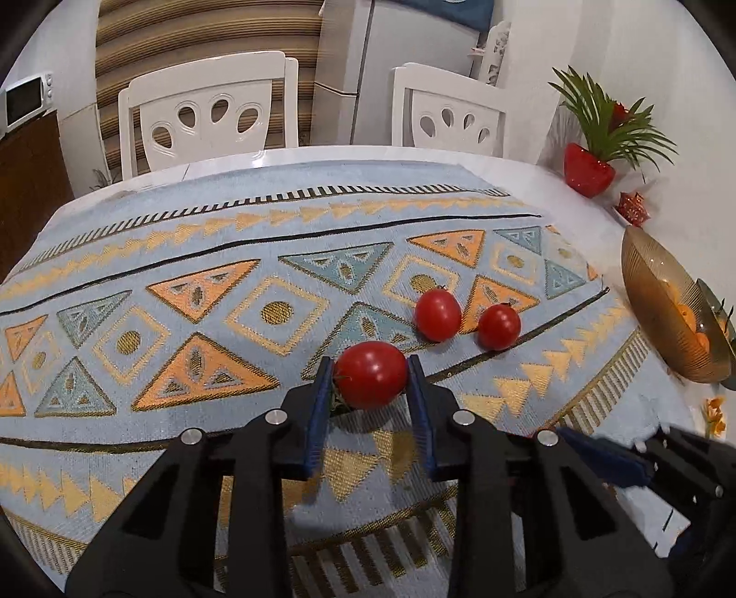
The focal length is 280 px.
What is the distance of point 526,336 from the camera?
0.178 meters

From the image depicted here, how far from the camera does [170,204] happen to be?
9.00 inches

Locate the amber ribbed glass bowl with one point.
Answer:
(662,294)

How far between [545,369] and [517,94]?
0.822 m

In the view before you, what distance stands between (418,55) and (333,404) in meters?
1.143

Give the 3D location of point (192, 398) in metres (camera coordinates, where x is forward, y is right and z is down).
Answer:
(0.117, -0.089, 0.052)

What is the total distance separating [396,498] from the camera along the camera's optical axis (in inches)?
4.03

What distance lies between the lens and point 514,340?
15.6cm

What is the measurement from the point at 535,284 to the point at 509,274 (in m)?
0.027

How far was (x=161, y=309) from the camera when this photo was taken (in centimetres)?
14.5

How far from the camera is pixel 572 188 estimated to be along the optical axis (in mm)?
563

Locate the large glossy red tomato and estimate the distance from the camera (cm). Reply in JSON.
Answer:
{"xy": [370, 375], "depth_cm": 10.6}

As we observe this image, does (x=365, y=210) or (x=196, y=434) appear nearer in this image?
(x=196, y=434)

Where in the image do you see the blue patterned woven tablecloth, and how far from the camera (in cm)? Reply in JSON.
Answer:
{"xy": [137, 284], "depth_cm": 15.3}

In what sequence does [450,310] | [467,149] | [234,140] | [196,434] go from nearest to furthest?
[196,434]
[450,310]
[234,140]
[467,149]

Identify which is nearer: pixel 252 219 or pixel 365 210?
pixel 252 219

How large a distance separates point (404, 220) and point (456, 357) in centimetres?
13.0

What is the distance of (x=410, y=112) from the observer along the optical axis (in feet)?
1.664

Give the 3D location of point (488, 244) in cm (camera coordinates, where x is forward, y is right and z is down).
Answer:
(23.7, 10.9, -4.5)

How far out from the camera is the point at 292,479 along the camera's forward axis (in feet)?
0.211
